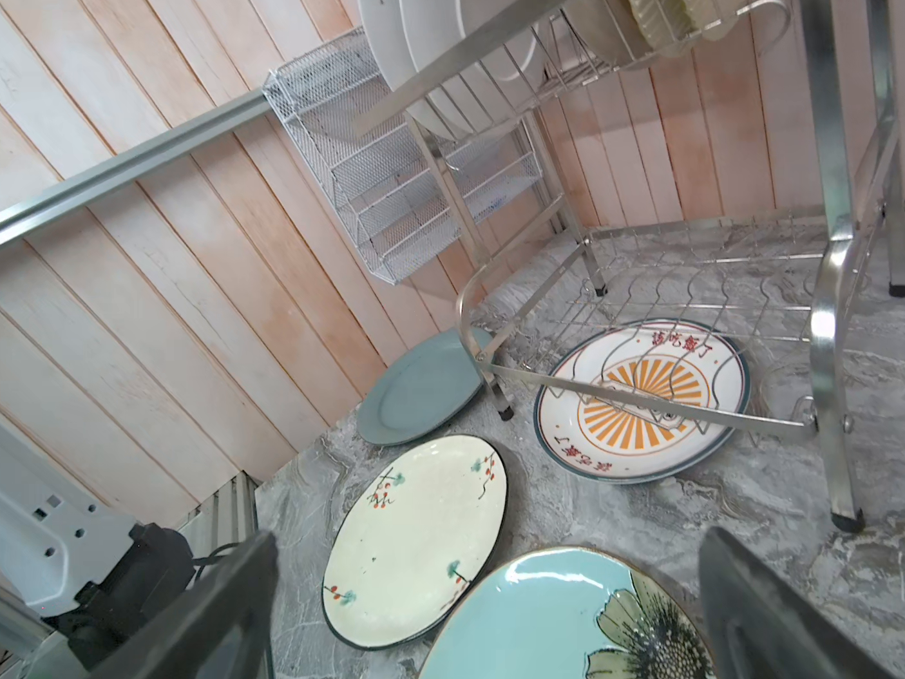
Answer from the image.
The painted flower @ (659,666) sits 23.3 centimetres from the gripper's fingertips.
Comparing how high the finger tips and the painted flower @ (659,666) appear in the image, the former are higher.
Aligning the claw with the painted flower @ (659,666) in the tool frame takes 9.7 centimetres to the right and 19.8 centimetres down.
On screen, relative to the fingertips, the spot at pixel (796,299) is higher.
